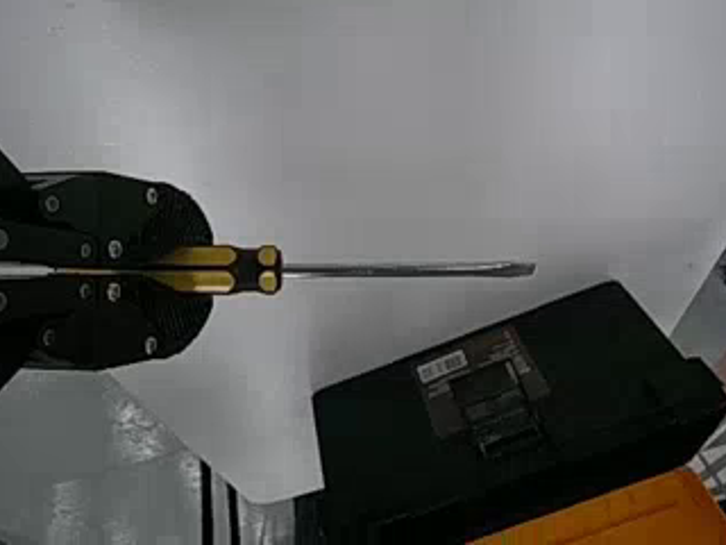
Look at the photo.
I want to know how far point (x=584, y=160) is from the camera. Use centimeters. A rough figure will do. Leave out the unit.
36
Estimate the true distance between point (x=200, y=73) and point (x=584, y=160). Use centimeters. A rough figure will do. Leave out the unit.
27
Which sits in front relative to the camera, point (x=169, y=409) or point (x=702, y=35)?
point (x=702, y=35)
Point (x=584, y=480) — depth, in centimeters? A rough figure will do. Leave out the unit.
53
